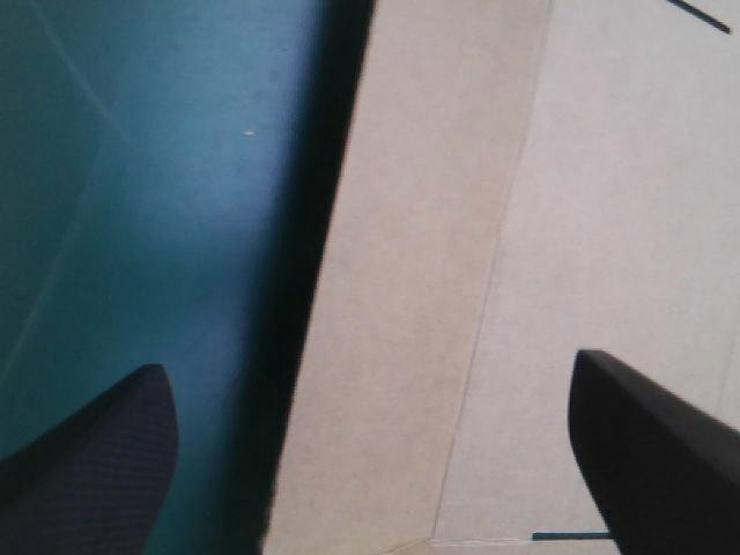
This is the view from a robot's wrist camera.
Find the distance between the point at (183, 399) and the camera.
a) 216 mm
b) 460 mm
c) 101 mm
a
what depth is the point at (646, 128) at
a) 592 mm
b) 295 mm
b
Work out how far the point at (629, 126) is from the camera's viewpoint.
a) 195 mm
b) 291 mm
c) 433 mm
b
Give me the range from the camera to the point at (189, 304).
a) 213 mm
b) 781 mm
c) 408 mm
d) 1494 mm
a
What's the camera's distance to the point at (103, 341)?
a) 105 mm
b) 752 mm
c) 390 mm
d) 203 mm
d
